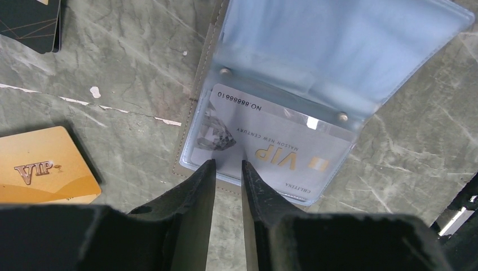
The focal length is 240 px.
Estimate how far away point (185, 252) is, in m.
0.067
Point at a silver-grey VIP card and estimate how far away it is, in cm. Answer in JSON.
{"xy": [296, 147], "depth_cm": 14.2}
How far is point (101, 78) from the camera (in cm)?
14.1
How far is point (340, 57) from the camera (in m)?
0.118
